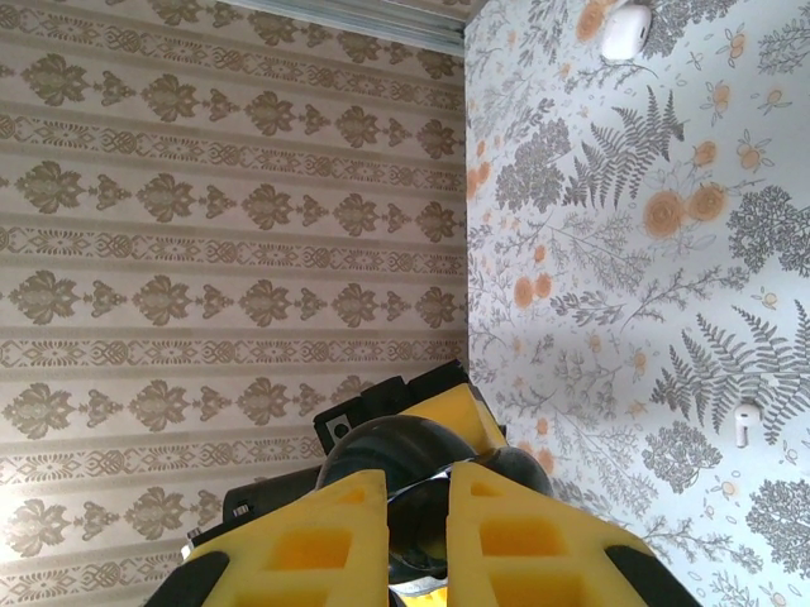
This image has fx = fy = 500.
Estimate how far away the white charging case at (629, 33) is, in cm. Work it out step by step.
Real span ≈ 3.7 cm
Edges: (605, 29), (645, 37)
Span in the image = √((645 - 605)² + (37 - 29)²) = 41 px
Depth = focal length × real span / span in the image = 500 × 3.7 / 41 = 45.1 cm
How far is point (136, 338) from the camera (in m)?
0.654
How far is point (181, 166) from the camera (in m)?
0.687
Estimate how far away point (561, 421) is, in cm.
54.5
